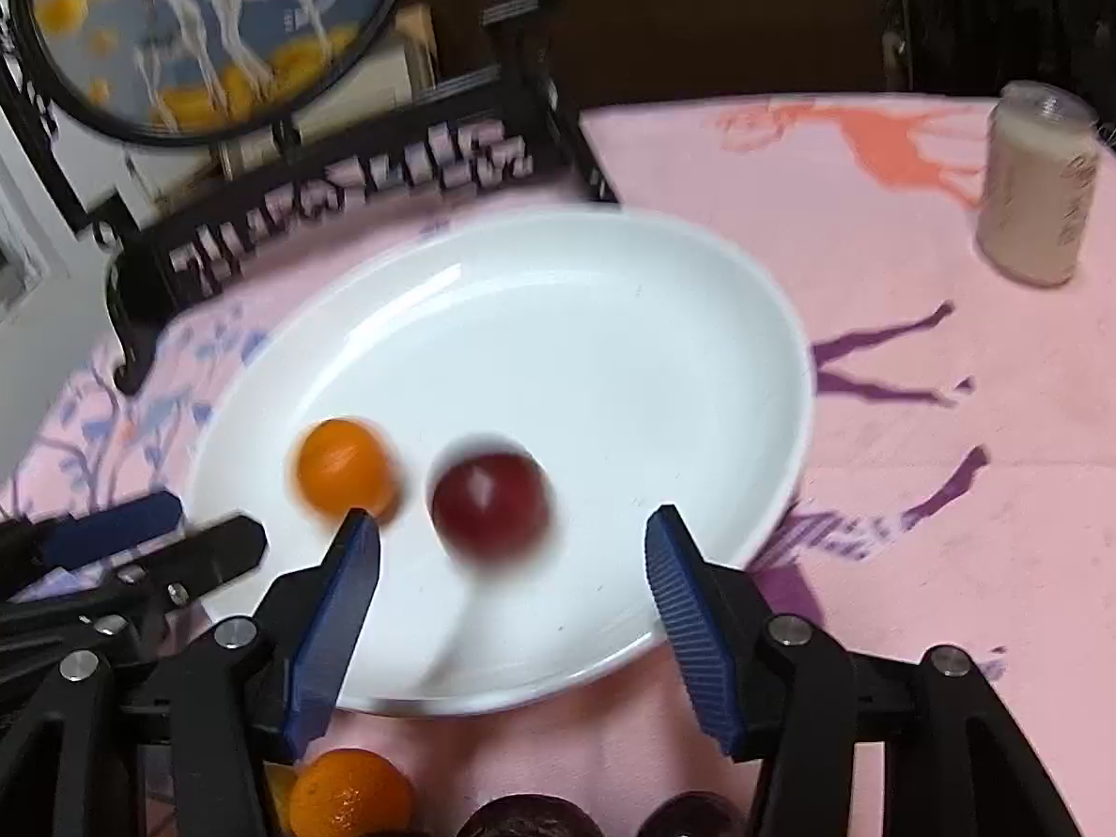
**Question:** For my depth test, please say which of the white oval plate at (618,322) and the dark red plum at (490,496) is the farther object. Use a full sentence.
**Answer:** In terms of distance to the camera, between the white oval plate at (618,322) and the dark red plum at (490,496) the larger belongs to the white oval plate.

